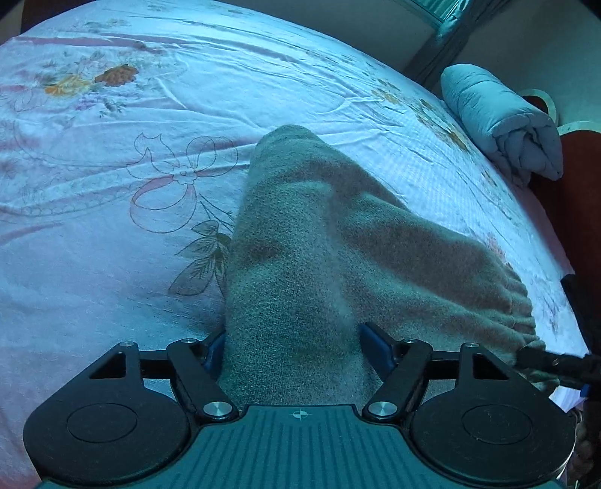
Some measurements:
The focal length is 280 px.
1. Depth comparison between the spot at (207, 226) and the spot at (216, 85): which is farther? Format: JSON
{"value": "spot at (216, 85)"}
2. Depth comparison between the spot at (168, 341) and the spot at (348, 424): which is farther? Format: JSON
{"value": "spot at (168, 341)"}
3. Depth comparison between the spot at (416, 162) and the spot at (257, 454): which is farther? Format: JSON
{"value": "spot at (416, 162)"}
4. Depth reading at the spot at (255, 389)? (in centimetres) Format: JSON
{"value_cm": 10.1}
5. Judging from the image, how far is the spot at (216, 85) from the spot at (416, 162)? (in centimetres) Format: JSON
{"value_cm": 33.1}
